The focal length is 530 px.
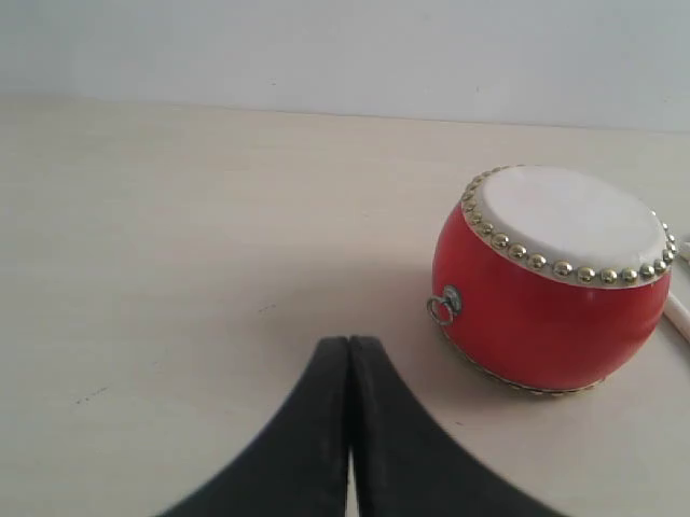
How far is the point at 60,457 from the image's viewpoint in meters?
0.277

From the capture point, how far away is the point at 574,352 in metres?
0.296

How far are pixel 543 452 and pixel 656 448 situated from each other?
0.069 metres

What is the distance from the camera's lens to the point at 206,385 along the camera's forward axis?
1.051 ft

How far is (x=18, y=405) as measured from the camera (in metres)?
0.299

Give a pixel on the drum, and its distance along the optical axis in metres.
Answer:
[550, 280], 0.280 metres

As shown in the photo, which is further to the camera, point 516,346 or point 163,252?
point 163,252

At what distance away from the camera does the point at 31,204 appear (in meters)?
0.456

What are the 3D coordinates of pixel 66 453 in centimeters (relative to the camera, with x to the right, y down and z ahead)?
(-14.4, 11.5, 27.9)

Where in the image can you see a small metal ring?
(442, 307)

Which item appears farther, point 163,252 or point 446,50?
point 446,50

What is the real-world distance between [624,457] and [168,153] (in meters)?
0.471

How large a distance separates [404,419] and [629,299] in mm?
245

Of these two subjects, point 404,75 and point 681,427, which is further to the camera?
point 404,75

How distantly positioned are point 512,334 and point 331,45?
428mm

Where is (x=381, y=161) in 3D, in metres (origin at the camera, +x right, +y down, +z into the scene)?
(0.042, -0.080, 0.581)

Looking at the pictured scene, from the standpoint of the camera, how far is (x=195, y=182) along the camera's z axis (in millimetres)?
509

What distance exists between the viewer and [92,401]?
306 mm

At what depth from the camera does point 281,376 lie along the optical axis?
33.0 centimetres
